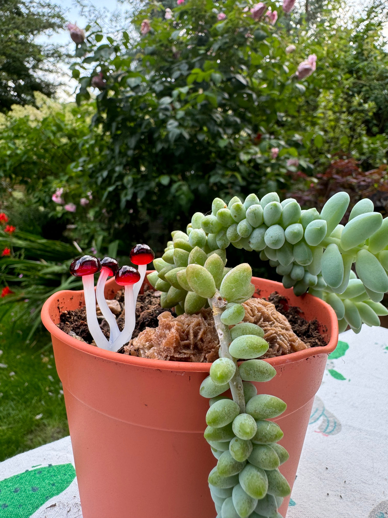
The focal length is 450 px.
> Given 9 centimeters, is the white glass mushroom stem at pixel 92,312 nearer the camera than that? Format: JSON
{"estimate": false}
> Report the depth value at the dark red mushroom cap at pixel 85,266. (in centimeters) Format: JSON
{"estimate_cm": 19.4}
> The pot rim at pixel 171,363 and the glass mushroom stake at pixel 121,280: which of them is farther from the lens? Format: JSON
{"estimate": "glass mushroom stake"}
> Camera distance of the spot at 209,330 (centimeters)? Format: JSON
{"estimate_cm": 19.9}
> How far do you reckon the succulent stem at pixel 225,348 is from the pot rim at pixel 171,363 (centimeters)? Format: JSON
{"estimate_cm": 2.1}
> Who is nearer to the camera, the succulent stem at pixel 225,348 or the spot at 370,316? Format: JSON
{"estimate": "succulent stem at pixel 225,348"}
